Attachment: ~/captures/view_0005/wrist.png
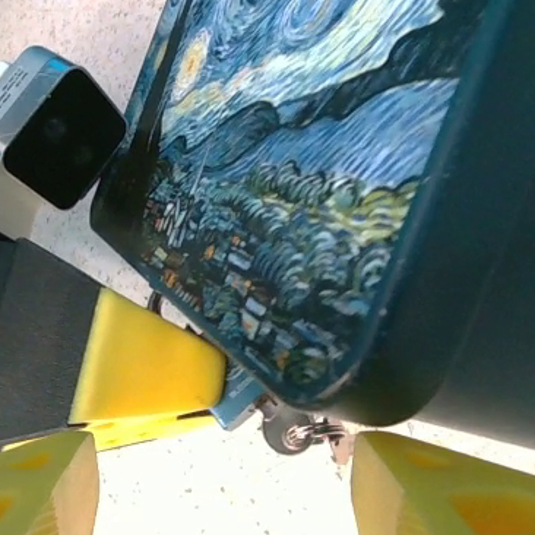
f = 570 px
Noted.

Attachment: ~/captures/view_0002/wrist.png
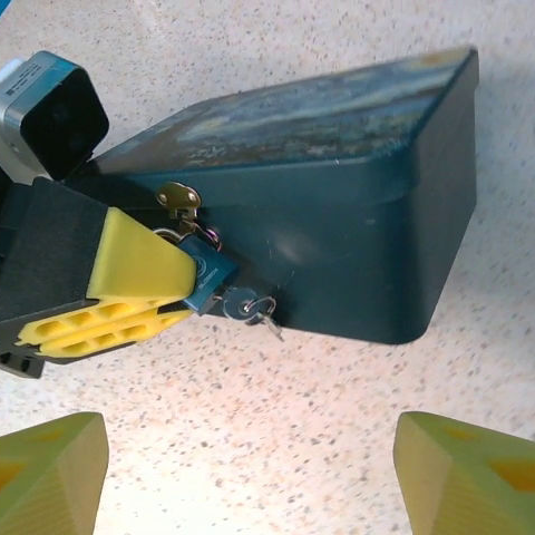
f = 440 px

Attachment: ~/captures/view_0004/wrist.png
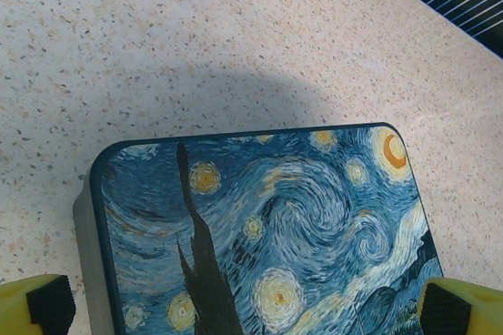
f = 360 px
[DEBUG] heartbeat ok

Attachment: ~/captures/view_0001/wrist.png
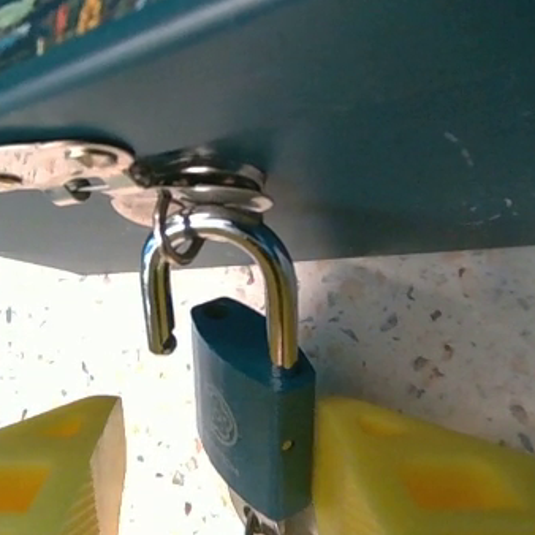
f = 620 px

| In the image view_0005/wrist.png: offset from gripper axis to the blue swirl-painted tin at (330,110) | 2 cm to the right, 5 cm up |
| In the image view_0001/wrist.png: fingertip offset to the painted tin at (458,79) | 2 cm to the right, 6 cm up, 3 cm back |
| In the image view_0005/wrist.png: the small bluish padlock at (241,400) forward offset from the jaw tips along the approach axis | 5 cm |
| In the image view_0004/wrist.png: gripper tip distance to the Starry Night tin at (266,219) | 5 cm |
